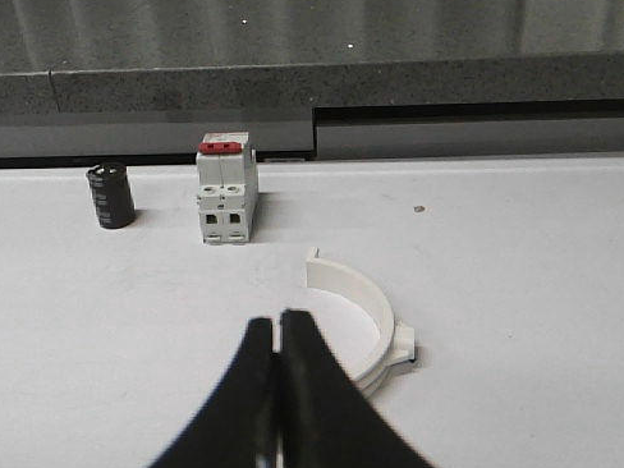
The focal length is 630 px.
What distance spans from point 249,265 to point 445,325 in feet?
0.464

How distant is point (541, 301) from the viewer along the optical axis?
0.404m

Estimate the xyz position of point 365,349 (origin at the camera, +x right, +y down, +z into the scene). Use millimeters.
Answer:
(30, 66, 372)

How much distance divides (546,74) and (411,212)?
0.524ft

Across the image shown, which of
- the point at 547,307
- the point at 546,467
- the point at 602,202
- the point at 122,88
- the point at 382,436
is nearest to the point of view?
the point at 382,436

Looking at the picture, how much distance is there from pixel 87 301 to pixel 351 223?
0.201 metres

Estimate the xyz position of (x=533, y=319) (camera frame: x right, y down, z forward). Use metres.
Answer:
(0.132, 0.050, 0.390)

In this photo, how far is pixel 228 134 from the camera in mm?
476

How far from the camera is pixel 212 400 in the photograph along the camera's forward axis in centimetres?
8.5

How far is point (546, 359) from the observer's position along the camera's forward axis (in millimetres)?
361

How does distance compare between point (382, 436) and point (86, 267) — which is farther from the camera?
point (86, 267)

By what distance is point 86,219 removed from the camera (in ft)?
1.671

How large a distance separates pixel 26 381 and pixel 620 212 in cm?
42.4

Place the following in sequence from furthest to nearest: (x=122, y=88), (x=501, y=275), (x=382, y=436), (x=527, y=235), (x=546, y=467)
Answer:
(x=122, y=88), (x=527, y=235), (x=501, y=275), (x=546, y=467), (x=382, y=436)

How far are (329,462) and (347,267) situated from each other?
33.4 centimetres

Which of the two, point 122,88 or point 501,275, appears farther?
point 122,88

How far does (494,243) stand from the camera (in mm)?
459

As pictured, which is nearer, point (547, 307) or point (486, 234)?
point (547, 307)

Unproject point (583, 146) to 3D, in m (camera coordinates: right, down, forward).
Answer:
(0.239, -0.078, 0.571)

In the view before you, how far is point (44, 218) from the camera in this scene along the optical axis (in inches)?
20.23

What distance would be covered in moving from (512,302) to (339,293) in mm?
106

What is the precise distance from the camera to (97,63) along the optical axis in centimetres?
55.6

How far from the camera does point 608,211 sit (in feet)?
1.602
